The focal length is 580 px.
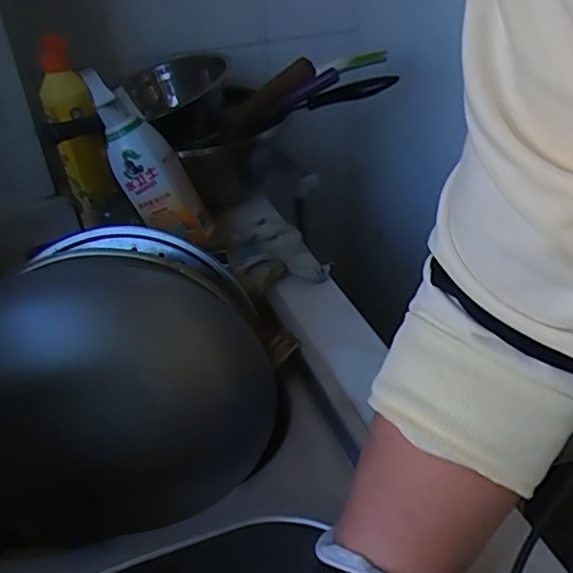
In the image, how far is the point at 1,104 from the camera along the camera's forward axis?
67.6 centimetres

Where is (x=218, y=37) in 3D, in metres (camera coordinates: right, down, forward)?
(-0.108, -0.393, 0.908)

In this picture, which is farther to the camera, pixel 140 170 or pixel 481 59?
pixel 140 170

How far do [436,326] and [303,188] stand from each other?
26.09 inches

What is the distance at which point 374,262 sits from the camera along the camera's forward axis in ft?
3.672

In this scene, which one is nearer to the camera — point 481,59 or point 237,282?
point 481,59

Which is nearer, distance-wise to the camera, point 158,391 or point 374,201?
point 158,391

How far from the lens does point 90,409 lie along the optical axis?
1.663ft

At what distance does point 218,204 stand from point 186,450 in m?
0.392

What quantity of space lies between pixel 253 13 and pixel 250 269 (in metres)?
0.457

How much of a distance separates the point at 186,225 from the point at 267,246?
104mm

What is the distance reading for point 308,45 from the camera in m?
1.041

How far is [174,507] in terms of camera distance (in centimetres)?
52.2

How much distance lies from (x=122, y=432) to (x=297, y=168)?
0.526 m

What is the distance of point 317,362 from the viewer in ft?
1.871

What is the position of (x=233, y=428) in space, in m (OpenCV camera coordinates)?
(-0.049, 0.131, 0.531)

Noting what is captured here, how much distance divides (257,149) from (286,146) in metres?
0.093

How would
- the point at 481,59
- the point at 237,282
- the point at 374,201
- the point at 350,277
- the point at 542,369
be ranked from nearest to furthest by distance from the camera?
the point at 481,59 → the point at 542,369 → the point at 237,282 → the point at 374,201 → the point at 350,277

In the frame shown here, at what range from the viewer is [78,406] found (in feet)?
1.653

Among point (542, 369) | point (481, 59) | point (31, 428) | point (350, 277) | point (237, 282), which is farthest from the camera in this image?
point (350, 277)

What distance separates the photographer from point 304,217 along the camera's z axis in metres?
1.014

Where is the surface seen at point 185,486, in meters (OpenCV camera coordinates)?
(-0.092, 0.182, 0.524)

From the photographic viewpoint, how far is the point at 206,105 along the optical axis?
78.0 cm
